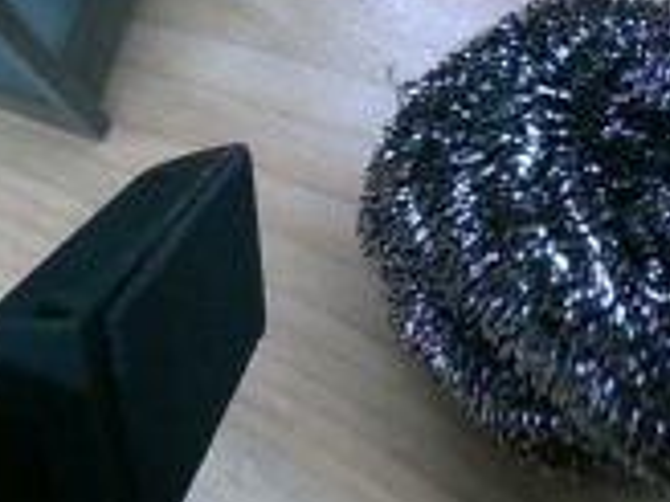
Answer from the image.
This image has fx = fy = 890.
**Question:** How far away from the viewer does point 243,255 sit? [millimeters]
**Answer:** 99 millimeters

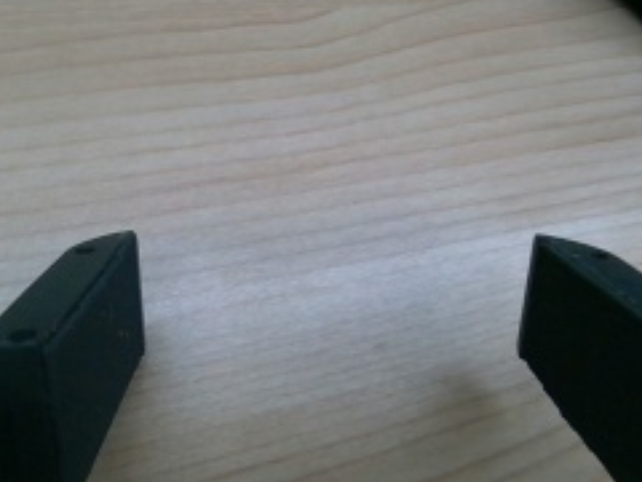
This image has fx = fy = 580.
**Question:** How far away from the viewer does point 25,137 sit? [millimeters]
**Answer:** 125 millimeters

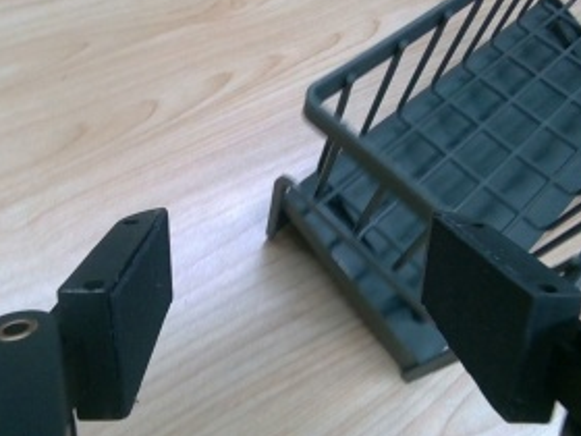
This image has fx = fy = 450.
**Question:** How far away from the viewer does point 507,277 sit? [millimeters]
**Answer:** 75 millimeters

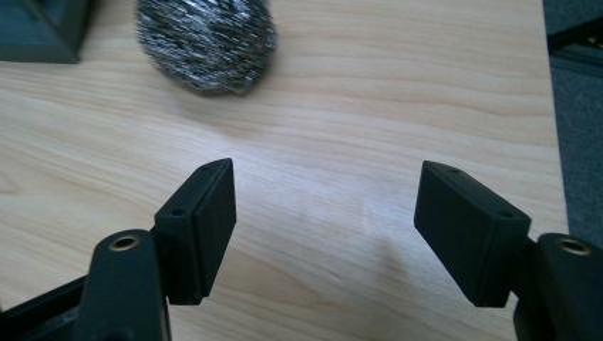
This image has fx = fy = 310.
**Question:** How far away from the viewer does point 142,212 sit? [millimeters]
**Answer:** 132 millimeters

